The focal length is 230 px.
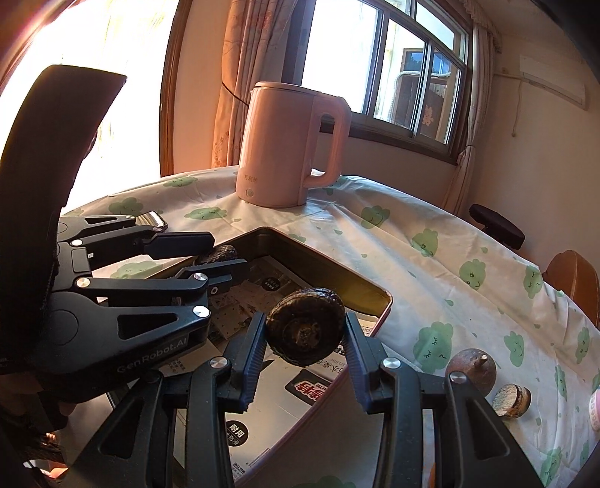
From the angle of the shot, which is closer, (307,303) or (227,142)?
(307,303)

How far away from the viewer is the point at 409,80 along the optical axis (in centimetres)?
119.8

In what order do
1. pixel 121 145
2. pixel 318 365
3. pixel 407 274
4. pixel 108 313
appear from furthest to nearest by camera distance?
pixel 121 145
pixel 407 274
pixel 318 365
pixel 108 313

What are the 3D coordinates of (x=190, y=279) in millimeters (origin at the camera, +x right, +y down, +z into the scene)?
(-56, 10, 106)

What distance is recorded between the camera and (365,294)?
19.4 cm

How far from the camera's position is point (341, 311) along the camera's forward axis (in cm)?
10.7

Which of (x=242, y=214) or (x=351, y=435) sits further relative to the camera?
(x=242, y=214)

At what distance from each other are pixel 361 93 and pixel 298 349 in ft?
5.068

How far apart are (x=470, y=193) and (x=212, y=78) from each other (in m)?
2.448

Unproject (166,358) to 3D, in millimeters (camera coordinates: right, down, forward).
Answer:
(-52, 38, 71)

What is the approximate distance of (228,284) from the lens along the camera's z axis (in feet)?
0.428

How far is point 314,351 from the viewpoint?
0.104 m

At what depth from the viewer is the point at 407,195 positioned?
0.382 m

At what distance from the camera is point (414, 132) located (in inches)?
56.64

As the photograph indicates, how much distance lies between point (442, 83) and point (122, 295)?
2388 millimetres

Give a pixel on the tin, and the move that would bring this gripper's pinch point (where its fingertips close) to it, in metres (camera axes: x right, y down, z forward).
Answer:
[338,268], offset (0.030, -0.027, 0.074)

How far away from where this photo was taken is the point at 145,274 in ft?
0.675

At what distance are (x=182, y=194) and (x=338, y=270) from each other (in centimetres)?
32.2
